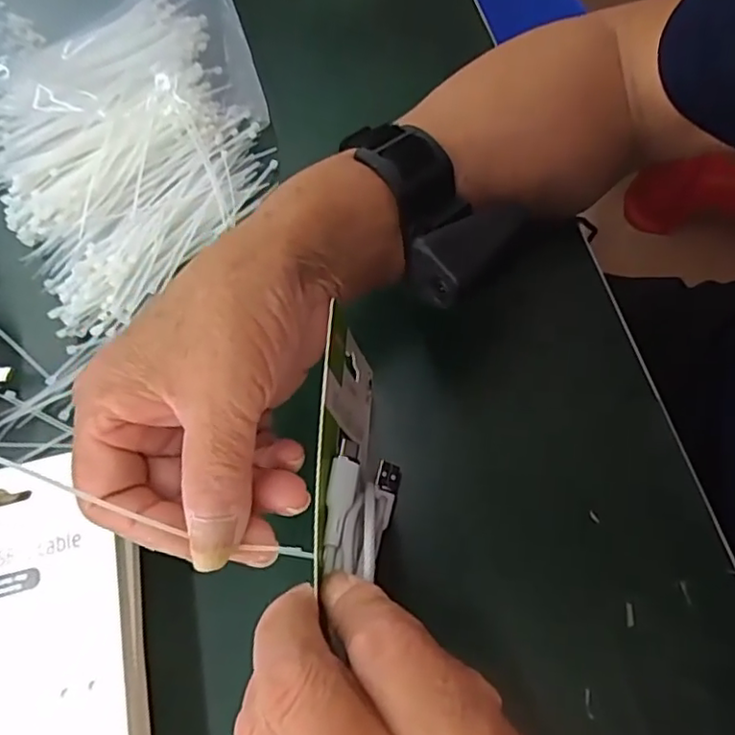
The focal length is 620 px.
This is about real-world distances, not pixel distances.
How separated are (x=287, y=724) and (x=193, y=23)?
410mm

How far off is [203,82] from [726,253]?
1.090m

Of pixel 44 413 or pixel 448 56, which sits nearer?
pixel 44 413

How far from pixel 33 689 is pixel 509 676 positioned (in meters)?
0.201

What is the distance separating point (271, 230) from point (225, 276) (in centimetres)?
2.8

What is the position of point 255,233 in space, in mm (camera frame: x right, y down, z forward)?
(-42, -54, 244)

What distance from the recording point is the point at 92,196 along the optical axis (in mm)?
357

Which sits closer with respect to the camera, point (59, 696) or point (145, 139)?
point (59, 696)

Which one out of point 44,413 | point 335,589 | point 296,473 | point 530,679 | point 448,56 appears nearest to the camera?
point 335,589

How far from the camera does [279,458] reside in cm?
25.2

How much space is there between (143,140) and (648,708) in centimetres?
39.7

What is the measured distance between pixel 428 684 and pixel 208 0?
0.428 meters

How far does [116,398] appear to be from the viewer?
235 mm

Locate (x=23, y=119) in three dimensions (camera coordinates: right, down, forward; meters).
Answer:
(-0.202, -0.150, 0.376)

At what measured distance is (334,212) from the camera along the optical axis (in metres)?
0.255

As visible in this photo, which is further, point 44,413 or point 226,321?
point 44,413

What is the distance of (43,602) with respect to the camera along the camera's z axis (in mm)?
282

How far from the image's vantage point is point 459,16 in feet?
1.486

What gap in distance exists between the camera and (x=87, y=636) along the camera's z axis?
0.909ft

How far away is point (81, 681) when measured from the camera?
0.272 metres

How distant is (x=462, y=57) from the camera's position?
47.5cm

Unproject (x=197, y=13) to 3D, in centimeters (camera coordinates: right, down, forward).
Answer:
(-11.2, -23.9, 40.9)

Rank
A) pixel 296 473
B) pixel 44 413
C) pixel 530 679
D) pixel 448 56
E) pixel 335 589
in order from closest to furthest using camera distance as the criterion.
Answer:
pixel 335 589
pixel 296 473
pixel 530 679
pixel 44 413
pixel 448 56
